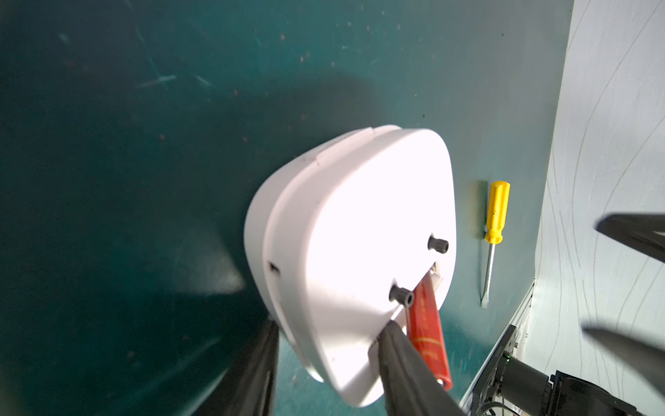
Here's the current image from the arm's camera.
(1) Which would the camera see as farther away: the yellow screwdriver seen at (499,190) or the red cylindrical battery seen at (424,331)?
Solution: the yellow screwdriver
